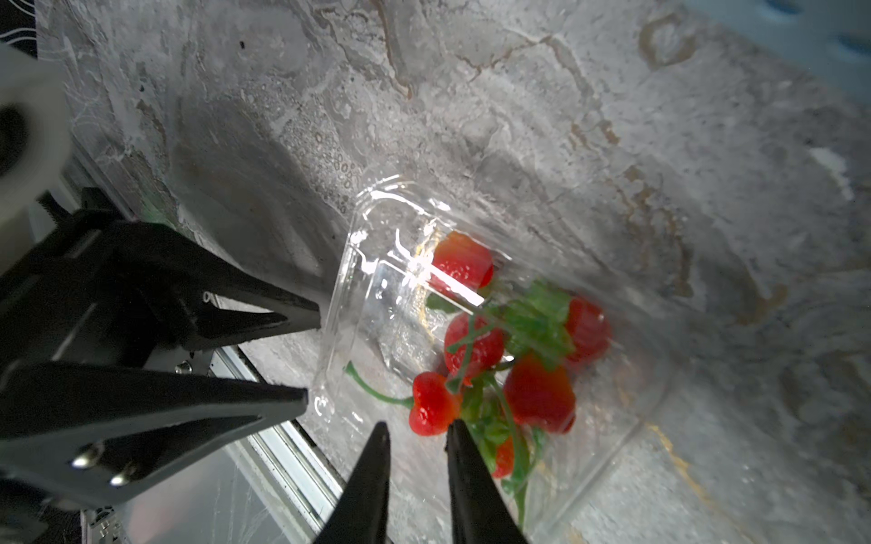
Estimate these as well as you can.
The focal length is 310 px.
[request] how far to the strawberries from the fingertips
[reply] 4.2 centimeters
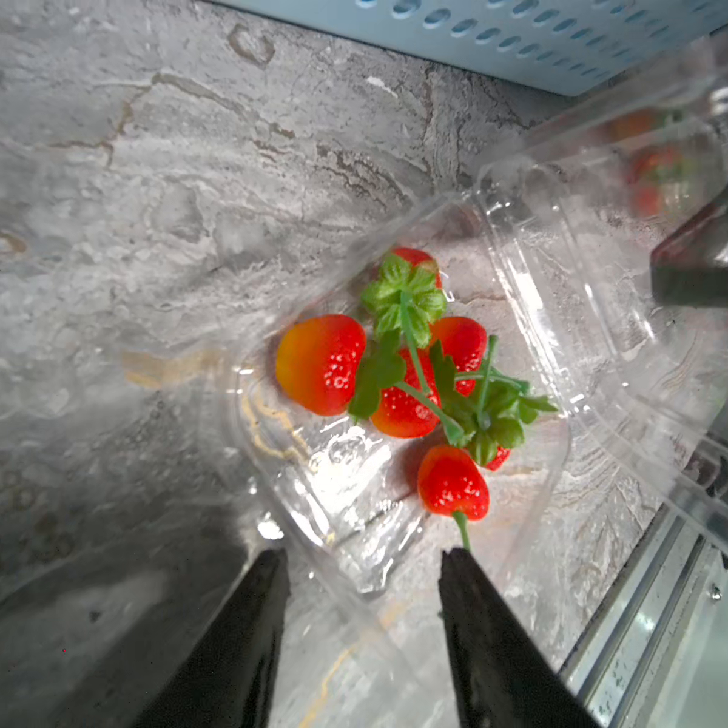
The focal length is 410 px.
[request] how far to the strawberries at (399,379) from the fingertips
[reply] 4.8 centimeters
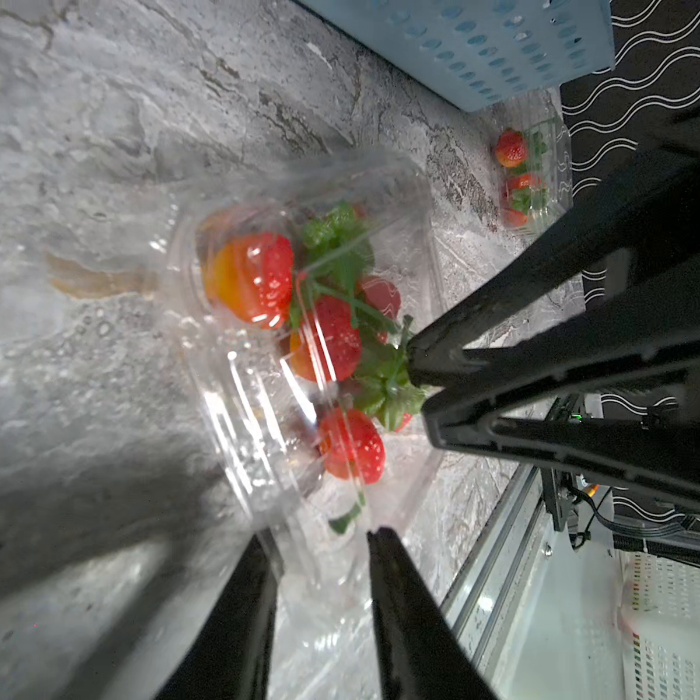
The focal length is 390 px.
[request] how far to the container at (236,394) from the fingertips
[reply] 4.8 centimeters
